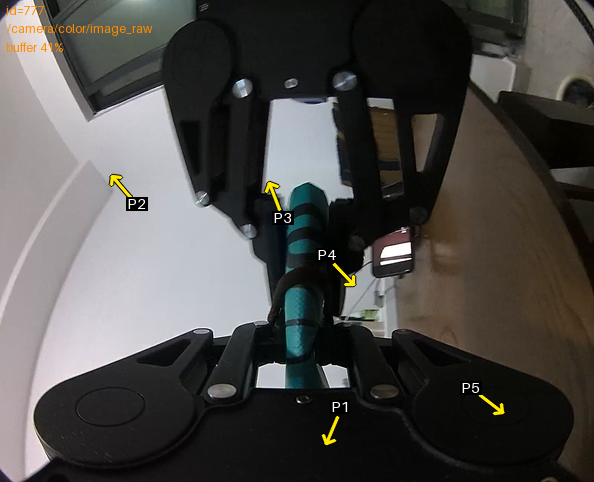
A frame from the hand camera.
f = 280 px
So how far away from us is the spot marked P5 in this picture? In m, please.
around 0.042 meters
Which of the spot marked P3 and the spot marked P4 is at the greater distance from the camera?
the spot marked P3
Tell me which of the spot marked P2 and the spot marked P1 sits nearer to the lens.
the spot marked P1
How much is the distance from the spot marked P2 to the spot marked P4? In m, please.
around 1.531 meters
